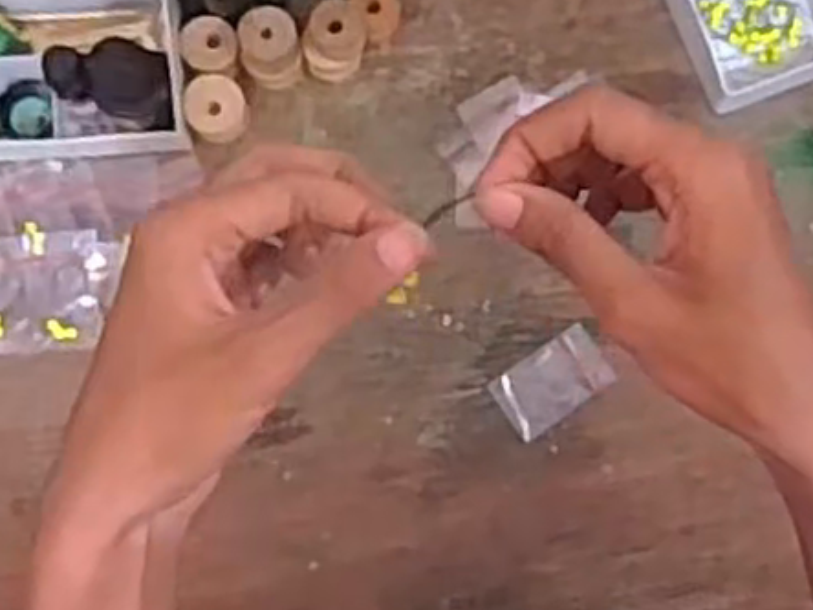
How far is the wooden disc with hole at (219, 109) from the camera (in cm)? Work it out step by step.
Opposite edges: (215, 73), (215, 146)
Real span ≈ 4.1 cm
Span in pixels = 146 − 73 = 73 px
Focal length ≈ 1260 px
Depth = focal length × real span / span in pixels = 1260 × 4.1 / 73 = 70.8 cm
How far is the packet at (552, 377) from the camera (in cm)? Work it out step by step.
Opposite edges: (505, 419), (601, 345)
Real span ≈ 6.9 cm
Span in pixels = √((601 − 505)² + (419 − 345)²) = 121 px
Depth = focal length × real span / span in pixels = 1260 × 6.9 / 121 = 71.9 cm
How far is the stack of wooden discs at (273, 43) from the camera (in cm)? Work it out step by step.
Opposite edges: (269, 5), (269, 91)
Real span ≈ 4.8 cm
Span in pixels = 91 − 5 = 86 px
Depth = focal length × real span / span in pixels = 1260 × 4.8 / 86 = 70.3 cm
